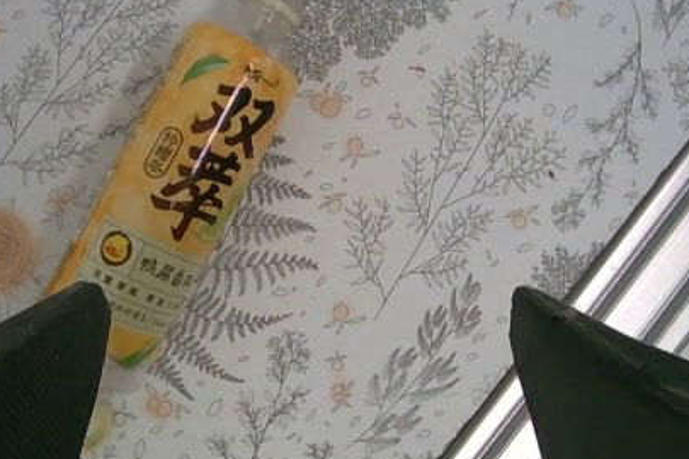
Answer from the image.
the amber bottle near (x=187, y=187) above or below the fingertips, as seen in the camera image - Above.
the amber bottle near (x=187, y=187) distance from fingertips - 16 cm.
